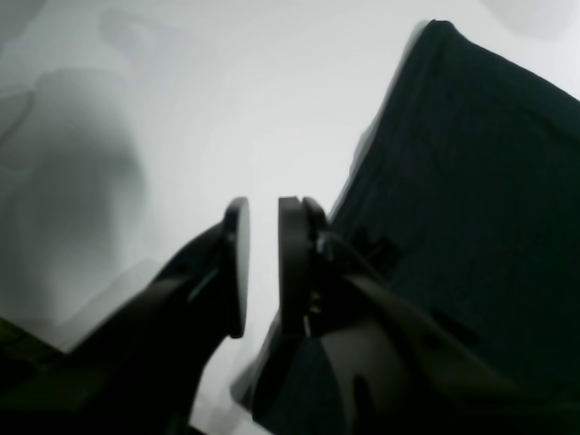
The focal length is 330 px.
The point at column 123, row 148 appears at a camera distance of 0.230 m.
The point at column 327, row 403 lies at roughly 0.205 m from the camera.
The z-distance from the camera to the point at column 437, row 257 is 0.242 m.
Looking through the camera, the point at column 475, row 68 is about 0.280 m away.
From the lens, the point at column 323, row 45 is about 0.270 m away.
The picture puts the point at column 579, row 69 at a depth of 0.298 m.
